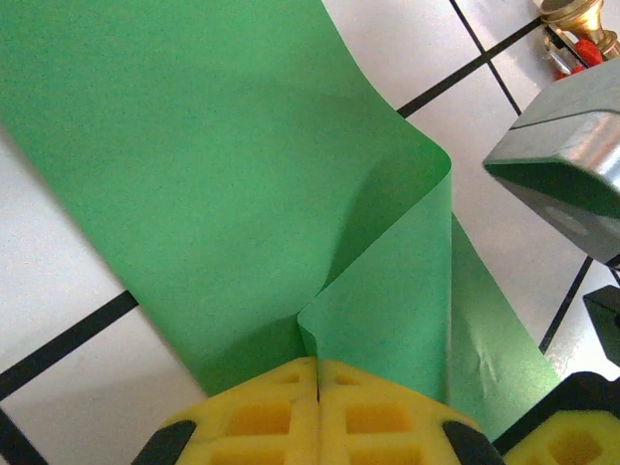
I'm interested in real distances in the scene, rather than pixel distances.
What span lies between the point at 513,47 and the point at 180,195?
17.5 cm

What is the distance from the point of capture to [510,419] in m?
0.13

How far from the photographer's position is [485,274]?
0.14 meters

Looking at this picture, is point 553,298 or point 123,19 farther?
point 553,298

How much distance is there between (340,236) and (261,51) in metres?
0.06

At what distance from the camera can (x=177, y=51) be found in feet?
0.33

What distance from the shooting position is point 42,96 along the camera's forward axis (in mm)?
82

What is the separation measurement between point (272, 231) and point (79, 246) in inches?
1.70

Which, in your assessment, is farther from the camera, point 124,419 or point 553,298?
point 553,298

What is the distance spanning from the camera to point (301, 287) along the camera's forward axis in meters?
0.10

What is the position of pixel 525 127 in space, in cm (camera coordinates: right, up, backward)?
(4.5, 2.2, -8.2)

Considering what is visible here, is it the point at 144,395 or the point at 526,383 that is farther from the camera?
the point at 526,383

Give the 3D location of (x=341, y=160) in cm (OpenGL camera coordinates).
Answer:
(0.9, 2.1, -11.7)

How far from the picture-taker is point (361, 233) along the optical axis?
0.11 metres

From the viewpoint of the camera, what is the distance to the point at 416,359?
11.1 cm

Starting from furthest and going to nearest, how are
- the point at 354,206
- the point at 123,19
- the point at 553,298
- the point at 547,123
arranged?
1. the point at 553,298
2. the point at 354,206
3. the point at 123,19
4. the point at 547,123

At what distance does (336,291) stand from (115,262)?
54 mm

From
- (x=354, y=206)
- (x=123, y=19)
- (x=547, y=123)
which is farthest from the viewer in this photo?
(x=354, y=206)

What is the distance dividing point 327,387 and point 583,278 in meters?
0.15

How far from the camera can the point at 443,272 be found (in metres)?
0.12

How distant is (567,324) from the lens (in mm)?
156

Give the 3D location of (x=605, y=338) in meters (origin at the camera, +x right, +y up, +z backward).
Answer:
(0.089, -0.032, -0.118)

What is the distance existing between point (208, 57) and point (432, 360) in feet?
0.34
